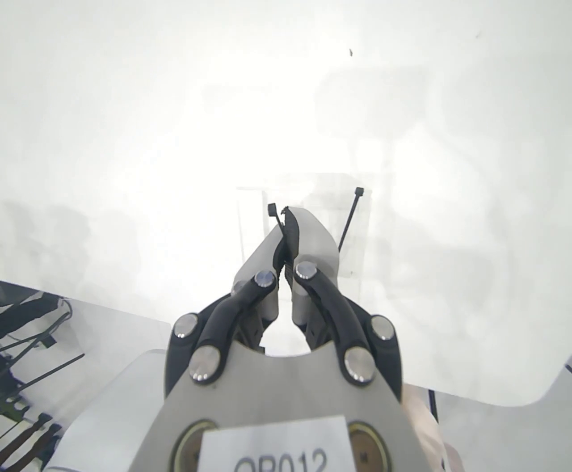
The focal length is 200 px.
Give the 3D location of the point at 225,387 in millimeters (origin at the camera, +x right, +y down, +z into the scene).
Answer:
(-20, 45, 54)

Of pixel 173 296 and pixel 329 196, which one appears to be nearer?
pixel 329 196

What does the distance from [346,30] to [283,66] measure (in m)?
0.049

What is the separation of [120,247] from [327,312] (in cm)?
31.1

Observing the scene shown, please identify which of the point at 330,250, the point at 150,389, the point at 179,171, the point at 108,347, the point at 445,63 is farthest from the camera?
the point at 108,347

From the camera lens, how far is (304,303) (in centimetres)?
8.7

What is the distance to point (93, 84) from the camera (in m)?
0.192

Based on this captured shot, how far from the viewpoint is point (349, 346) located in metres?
0.061

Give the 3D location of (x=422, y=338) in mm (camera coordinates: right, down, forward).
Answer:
(118, 112, 190)

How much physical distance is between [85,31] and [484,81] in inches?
12.73

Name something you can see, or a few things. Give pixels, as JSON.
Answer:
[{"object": "clear tray", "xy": [313, 196]}, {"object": "spare zip tie", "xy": [348, 220]}]

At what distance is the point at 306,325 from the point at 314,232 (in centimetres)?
4.5

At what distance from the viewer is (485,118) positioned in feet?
0.430

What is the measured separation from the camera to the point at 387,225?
16.8cm

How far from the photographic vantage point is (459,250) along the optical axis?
0.160 metres

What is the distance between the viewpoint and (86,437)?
31.6 centimetres

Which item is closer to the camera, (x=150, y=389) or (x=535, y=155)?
(x=535, y=155)

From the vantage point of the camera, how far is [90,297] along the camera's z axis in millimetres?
316
